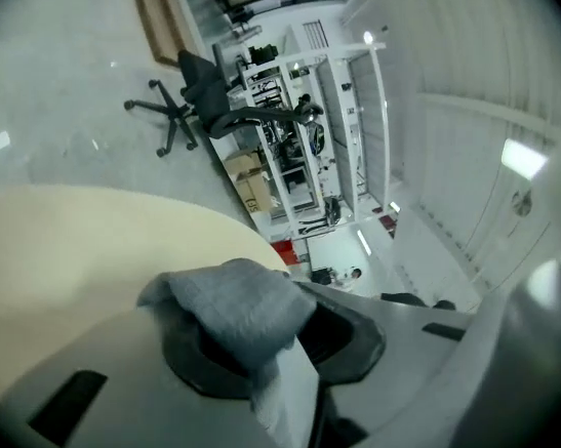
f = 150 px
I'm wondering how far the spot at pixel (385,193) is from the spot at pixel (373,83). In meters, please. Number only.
1.24
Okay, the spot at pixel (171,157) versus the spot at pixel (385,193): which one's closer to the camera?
spot at pixel (171,157)
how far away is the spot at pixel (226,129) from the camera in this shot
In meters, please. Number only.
0.87
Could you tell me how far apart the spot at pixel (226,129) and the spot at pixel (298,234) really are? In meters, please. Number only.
1.59
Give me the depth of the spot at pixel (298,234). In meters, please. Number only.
2.12
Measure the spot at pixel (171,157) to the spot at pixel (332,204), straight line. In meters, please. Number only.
1.78
